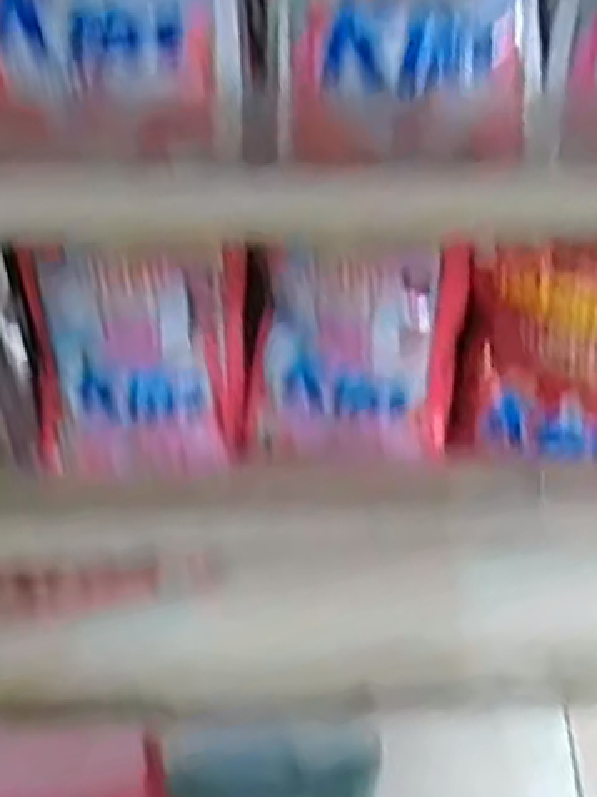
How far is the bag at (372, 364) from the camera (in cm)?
55.1
